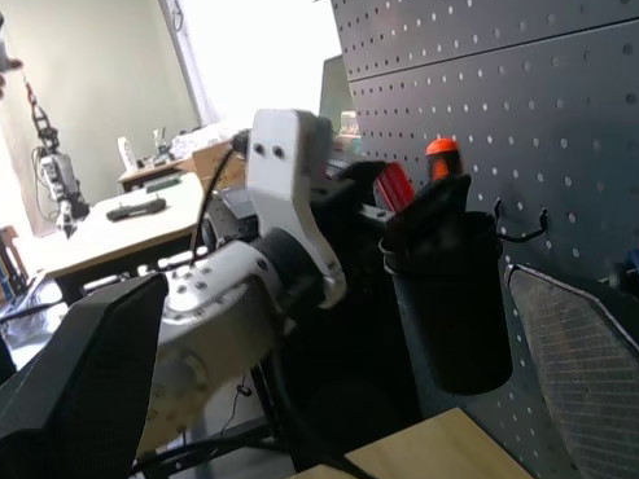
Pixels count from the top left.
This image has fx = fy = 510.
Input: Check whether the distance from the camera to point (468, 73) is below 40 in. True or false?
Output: True
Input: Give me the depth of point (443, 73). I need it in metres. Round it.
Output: Estimated at 0.45 m.
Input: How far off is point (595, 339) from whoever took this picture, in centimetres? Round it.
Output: 8 cm or so.
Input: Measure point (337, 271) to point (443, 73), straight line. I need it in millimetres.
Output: Roughly 250 mm.
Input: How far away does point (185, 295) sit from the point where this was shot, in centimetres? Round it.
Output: It's roughly 25 cm from the lens.
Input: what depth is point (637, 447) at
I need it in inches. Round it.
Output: I'd say 3 in.
